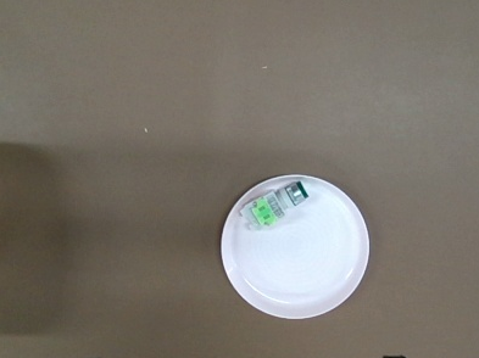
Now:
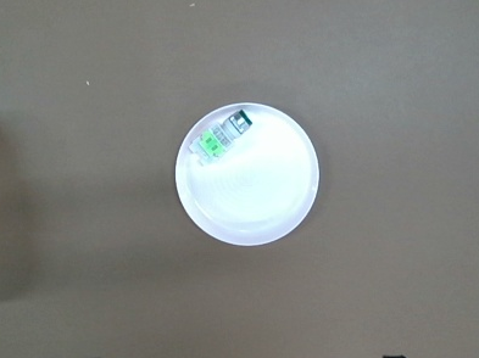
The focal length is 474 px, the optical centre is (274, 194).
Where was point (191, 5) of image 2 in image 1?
[264, 68]
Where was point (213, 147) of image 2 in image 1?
[266, 216]
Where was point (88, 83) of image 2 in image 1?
[146, 130]
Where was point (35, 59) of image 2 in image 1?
[97, 98]
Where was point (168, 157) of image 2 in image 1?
[217, 217]
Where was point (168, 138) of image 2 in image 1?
[220, 197]
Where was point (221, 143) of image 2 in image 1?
[274, 213]
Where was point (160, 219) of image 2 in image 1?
[198, 277]
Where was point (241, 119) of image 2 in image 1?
[298, 192]
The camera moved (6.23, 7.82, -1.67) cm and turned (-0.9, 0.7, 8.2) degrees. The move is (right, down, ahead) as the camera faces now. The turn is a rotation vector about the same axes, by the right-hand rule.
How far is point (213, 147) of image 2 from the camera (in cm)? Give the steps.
In image 1: (266, 216)
Lens distortion: small
Corrected for the turn = (266, 216) rotated by (0.9, -0.7, -8.2) degrees = (263, 210)
Shift in y = 210 - 147 = 63 px
Pixels from centre = 210 - 194 = 16 px
Depth = (focal length * move down - pixels from centre * move ahead) / shift = (474 * 7.82 - 16 * (-1.67)) / 63 = (3706.68 - (-26.72)) / 63 = 3733.4 / 63 = 59.3 cm
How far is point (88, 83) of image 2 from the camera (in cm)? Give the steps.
In image 1: (146, 130)
Lens distortion: small
Corrected for the turn = (146, 130) rotated by (0.9, -0.7, -8.2) degrees = (131, 142)
Shift in y = 142 - 83 = 59 px
Pixels from centre = 142 - 194 = -52 px
Depth = (focal length * move down - pixels from centre * move ahead) / shift = (474 * 7.82 - (-52) * (-1.67)) / 59 = (3706.68 - 86.84) / 59 = 3619.84 / 59 = 61.4 cm
